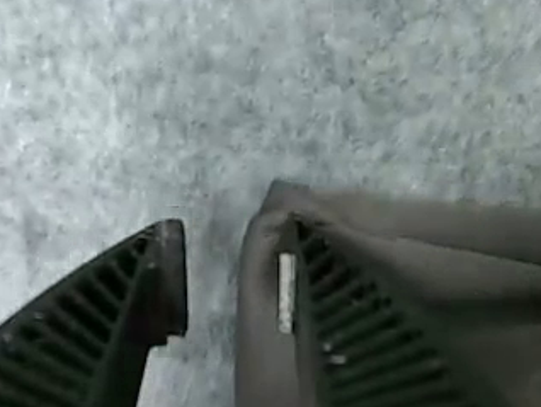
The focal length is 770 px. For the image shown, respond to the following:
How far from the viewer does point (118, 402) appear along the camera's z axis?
10.7 centimetres

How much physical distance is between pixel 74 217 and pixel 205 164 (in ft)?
0.084

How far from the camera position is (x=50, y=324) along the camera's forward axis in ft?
0.347

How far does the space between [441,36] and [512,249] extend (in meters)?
0.039

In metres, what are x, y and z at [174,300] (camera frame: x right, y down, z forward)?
(-0.016, 0.016, 0.128)

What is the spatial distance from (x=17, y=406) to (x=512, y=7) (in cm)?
10.4

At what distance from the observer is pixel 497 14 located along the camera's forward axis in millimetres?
138

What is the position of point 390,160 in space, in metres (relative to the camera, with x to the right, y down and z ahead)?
(0.022, -0.008, 0.144)

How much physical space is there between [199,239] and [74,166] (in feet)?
0.087

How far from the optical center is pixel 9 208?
5.41 inches

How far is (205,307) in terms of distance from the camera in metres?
0.144

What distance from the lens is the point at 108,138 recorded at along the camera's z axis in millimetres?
136

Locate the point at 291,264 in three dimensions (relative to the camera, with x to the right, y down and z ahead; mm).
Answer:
(3, 9, 121)

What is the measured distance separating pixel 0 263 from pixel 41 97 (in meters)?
0.031

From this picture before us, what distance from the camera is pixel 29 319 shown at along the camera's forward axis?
0.344ft

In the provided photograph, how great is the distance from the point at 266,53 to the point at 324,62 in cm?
1.1

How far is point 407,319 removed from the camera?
10.3 centimetres

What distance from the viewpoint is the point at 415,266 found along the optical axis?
134 millimetres
